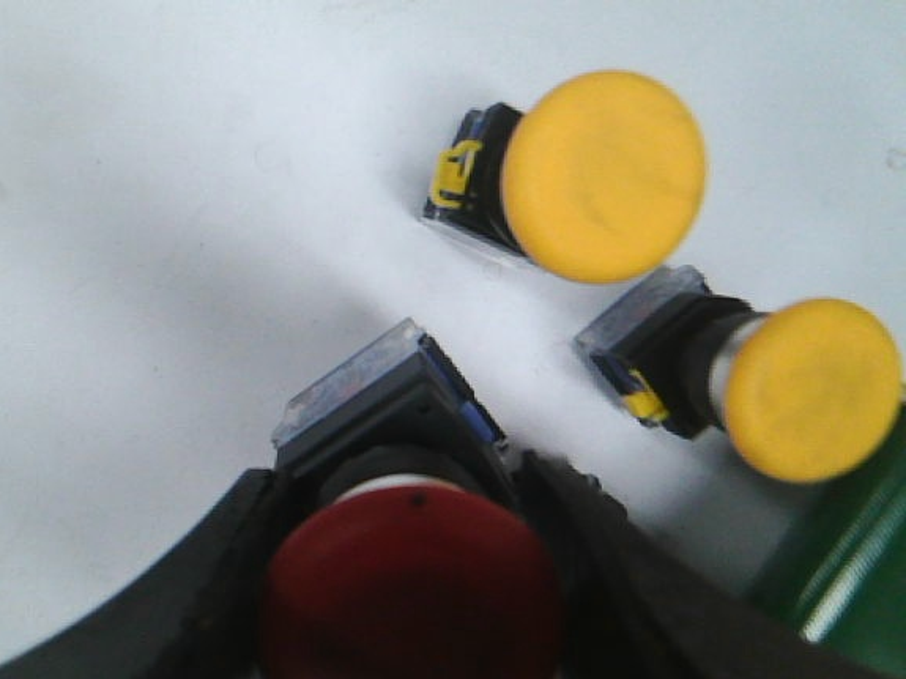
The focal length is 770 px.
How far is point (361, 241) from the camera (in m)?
0.21
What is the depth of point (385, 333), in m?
0.21
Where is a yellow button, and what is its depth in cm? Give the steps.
Pixel: (602, 180)
Opposite edges: (569, 278), (637, 74)
Span in pixels = sqrt((637 - 569)^2 + (278 - 74)^2) = 215 px
Actual span: about 3.7 cm
Depth = focal length * actual span / span in pixels = 770 * 3.7 / 215 = 13.3 cm
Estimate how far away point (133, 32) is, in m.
0.19
